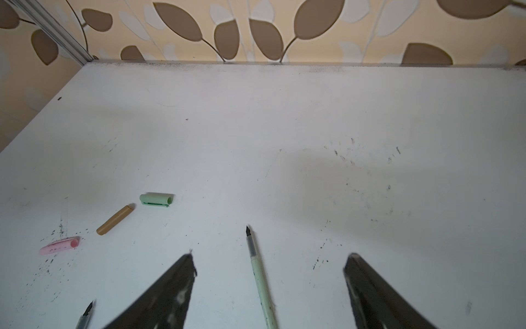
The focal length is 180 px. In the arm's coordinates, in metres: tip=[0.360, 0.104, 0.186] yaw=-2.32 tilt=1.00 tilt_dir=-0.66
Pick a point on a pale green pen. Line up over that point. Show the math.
Pale green pen: at (260, 279)
Spot straight below the gripper: (285, 271)
Error right in the picture: about -0.032 m
Error up in the picture: about -0.008 m
Picture right, in the arm's axes = (cos(yaw), sin(yaw)) = (cos(-2.32), sin(-2.32)) = (-0.681, -0.732)
Picture up, in the arm's axes = (-sin(yaw), cos(yaw)) = (0.732, -0.681)
Move = error right * picture right + error up * picture up = -0.032 * (-0.681, -0.732) + (-0.008) * (0.732, -0.681) = (0.016, 0.029) m
New position = tip + move = (0.360, 0.104) + (0.016, 0.029) = (0.376, 0.133) m
Distance to move = sqrt(0.016^2 + 0.029^2) = 0.033 m
Already lined up (within 0.02 m)? 0.033 >= 0.02, so no
